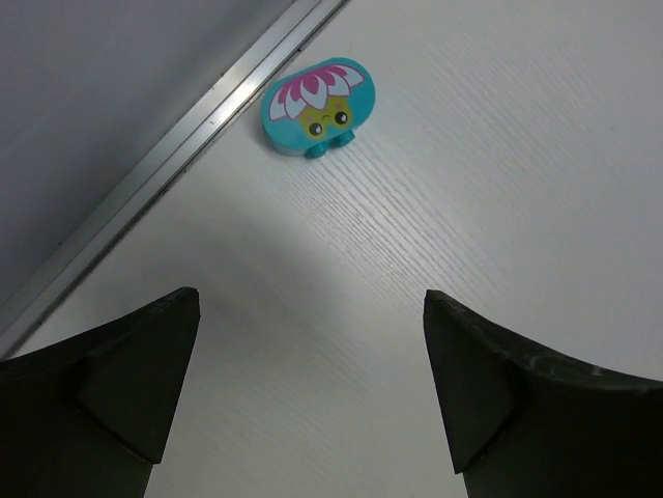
<question>What's the z-distance of the metal edge rail at x=155, y=171 from the camera? (in mm) Spell it out.</question>
<answer>two hundred forty-four millimetres</answer>
<question>what depth is the spot at x=363, y=155 at
(in mm) Spell it out.</question>
<answer>two hundred fifty-two millimetres</answer>
<question>Which is farther away in this picture, the spot at x=249, y=19 or the spot at x=568, y=477?</question>
<answer>the spot at x=249, y=19</answer>
<question>Please tell me the depth of the spot at x=479, y=236 as seen from the camera. (in mm) Spell it out.</question>
<answer>two hundred sixty-six millimetres</answer>
<question>Please report the distance between the lens and the white table at x=497, y=186. (in mm) Spell it out.</question>
<answer>two hundred sixty-four millimetres</answer>
<question>How far from the camera would you say the spot at x=352, y=238 is? (in mm) Spell it out.</question>
<answer>two hundred fifty-six millimetres</answer>
